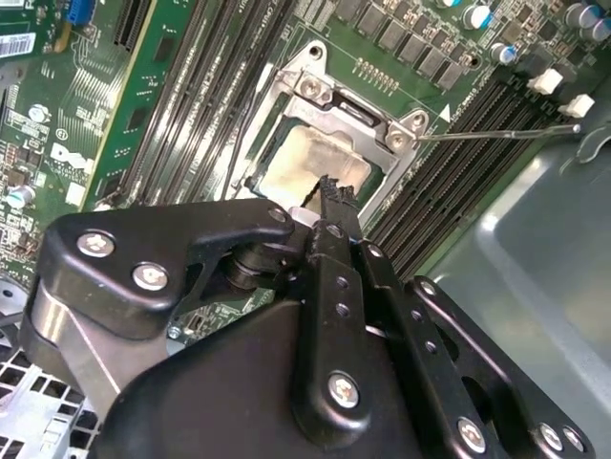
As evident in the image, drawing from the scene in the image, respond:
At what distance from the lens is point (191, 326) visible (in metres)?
0.22

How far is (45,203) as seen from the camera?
188 mm

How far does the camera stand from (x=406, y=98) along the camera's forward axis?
0.17 m

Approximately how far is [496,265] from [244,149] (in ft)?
0.43

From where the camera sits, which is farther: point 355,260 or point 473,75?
point 473,75

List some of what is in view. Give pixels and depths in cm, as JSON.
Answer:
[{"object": "lever", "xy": [497, 135], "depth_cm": 17.7}]

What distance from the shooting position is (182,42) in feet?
0.49

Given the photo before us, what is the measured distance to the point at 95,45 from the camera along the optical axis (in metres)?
0.15

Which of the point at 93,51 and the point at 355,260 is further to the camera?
the point at 93,51

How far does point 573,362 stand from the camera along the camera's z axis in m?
0.13

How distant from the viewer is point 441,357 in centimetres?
8.2

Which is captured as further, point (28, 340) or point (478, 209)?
point (478, 209)

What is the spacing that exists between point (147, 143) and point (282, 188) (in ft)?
0.21

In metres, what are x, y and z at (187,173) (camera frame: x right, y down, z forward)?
(-0.055, -0.026, 0.181)

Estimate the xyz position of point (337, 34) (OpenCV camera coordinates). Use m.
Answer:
(0.014, -0.079, 0.154)

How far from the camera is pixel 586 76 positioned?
167 mm

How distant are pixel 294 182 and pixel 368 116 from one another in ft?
0.15

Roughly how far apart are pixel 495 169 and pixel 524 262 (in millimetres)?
48
